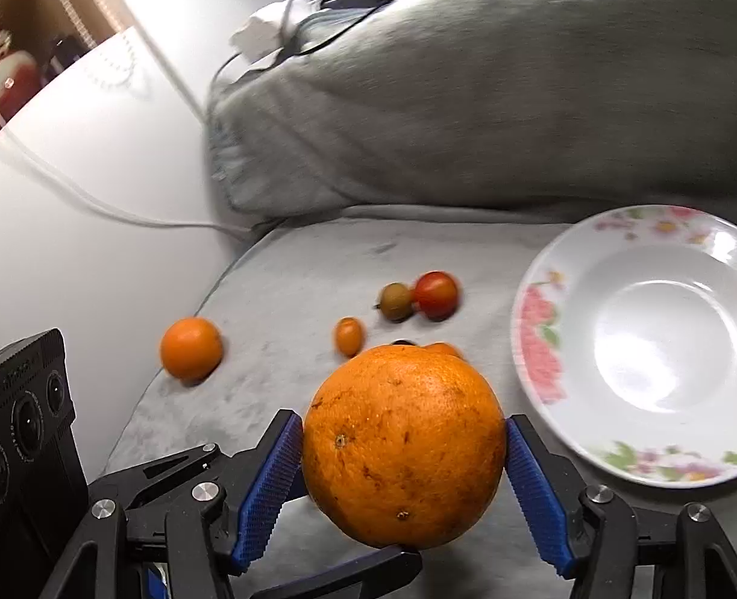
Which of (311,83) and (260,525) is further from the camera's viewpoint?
(311,83)

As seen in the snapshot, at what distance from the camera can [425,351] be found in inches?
4.63

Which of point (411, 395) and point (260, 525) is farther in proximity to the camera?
point (411, 395)

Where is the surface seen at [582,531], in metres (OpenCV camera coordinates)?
(0.044, 0.049, 0.057)

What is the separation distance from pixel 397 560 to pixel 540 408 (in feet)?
0.32

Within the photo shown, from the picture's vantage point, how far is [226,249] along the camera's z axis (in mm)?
507

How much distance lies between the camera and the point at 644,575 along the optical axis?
93mm

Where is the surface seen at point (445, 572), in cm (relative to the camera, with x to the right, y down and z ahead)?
(3.5, 13.2, 14.2)

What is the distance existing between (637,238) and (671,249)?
0.03 m

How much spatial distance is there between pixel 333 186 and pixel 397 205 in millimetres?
80

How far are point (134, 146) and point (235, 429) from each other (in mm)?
373

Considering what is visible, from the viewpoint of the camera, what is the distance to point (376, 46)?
0.23 m

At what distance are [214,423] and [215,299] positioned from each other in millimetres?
207

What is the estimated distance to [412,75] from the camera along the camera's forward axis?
22.8 centimetres

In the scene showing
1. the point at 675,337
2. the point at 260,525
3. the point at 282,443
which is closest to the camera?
the point at 260,525

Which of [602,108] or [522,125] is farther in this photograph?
[522,125]

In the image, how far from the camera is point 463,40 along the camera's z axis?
0.617ft

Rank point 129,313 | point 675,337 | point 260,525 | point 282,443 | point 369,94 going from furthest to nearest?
point 129,313 > point 369,94 > point 675,337 > point 282,443 > point 260,525

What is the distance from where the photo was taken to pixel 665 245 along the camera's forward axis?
0.18 metres

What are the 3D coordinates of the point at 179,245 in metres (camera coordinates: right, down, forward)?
(-0.256, -0.075, 0.452)

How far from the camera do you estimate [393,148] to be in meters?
0.30

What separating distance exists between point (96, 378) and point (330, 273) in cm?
33.3

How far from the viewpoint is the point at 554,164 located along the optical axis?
0.734 feet
